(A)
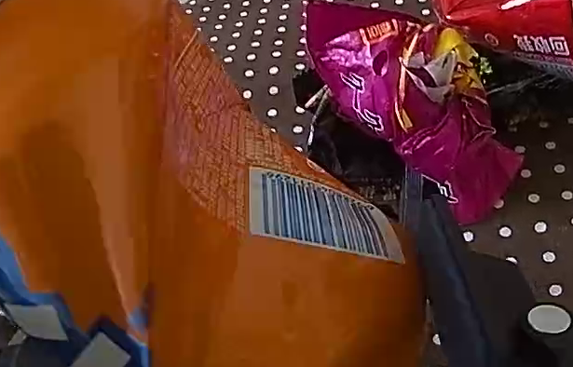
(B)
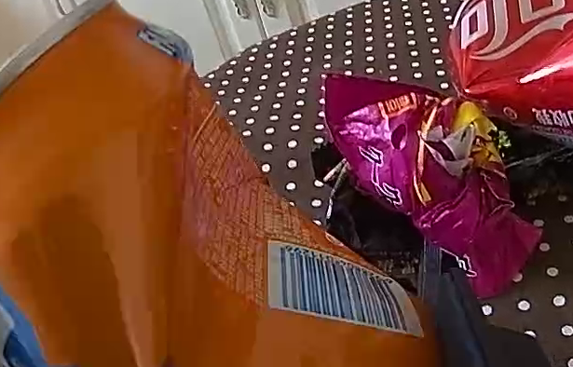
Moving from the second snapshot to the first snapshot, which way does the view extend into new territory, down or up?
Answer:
down
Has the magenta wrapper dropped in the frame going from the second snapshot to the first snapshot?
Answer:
no
